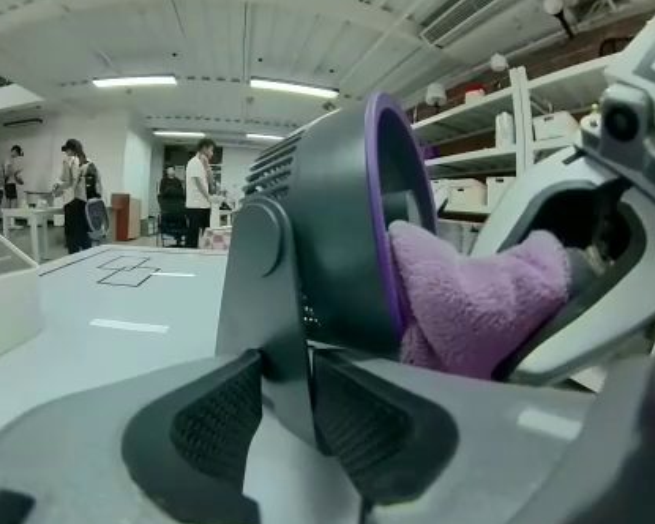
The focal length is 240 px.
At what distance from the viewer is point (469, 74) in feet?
6.828

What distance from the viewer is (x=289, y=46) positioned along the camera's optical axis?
7.297 ft

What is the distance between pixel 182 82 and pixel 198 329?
14.618 feet

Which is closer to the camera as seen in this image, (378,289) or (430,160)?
(378,289)

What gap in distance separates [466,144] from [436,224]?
2945mm

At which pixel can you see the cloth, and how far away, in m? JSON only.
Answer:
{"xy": [479, 302], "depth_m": 0.087}

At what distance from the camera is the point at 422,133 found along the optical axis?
2.455 meters

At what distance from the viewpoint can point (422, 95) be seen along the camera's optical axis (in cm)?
300.0

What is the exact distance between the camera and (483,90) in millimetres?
1627

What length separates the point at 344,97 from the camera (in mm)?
3643

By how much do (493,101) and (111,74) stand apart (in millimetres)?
4888

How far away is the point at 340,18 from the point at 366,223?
2646 millimetres

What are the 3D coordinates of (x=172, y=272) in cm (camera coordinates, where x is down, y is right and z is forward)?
(2.3, -26.2, 35.7)

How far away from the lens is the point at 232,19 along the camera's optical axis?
1.635 metres

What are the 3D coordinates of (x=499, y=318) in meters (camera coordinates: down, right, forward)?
(0.022, 0.065, 0.083)

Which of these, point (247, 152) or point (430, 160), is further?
point (247, 152)

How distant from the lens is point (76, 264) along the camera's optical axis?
29.0 cm

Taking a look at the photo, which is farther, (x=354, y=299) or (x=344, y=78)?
(x=344, y=78)
